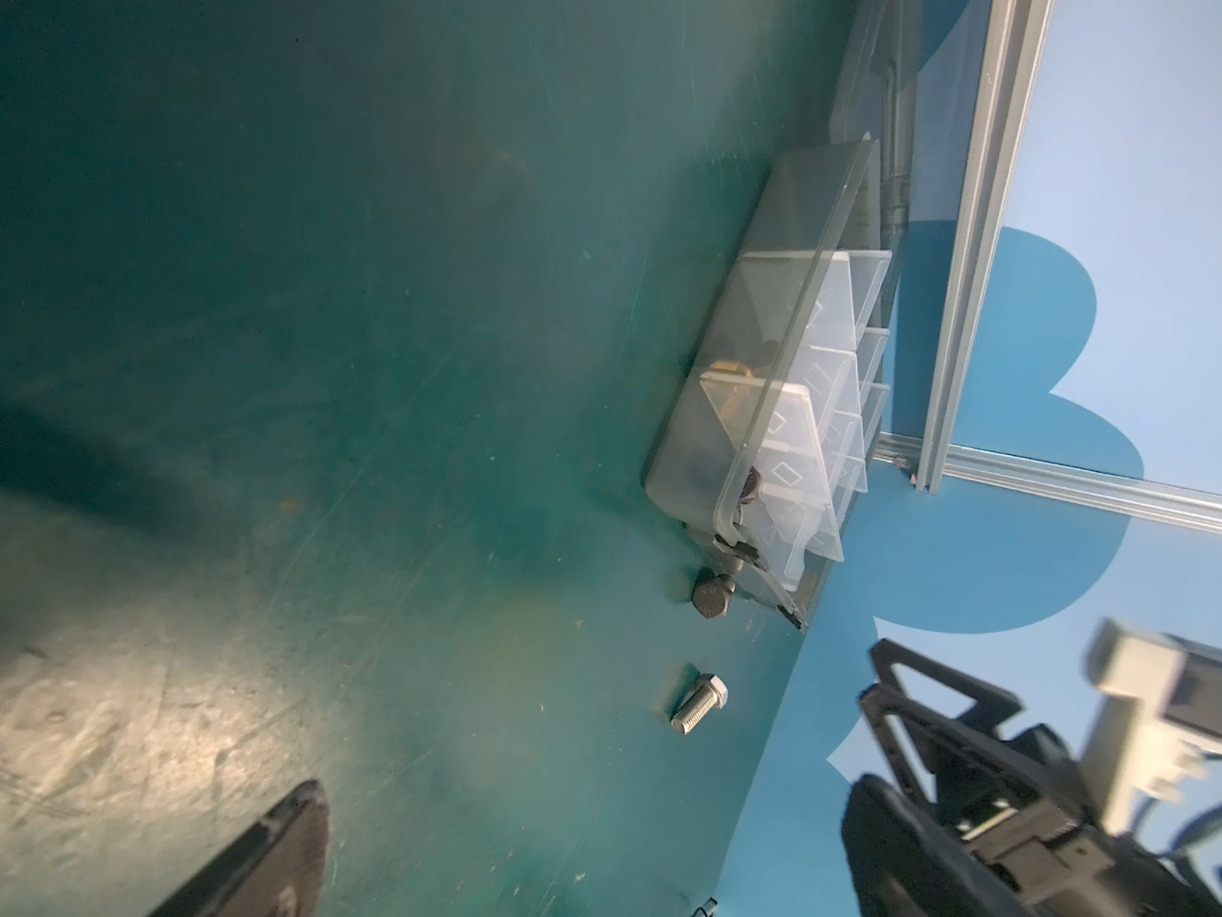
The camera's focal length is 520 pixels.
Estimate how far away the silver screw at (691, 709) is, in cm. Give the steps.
Actual size ≈ 5.0 cm
Edges: (673, 728), (721, 680)
Size in pixels = sqrt((721 - 673)^2 + (728 - 680)^2) = 68 px
Distance = focal length * actual size / size in pixels = 520 * 5.0 / 68 = 38.2 cm
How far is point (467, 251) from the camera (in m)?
0.141
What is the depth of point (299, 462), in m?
0.121
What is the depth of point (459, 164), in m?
0.132
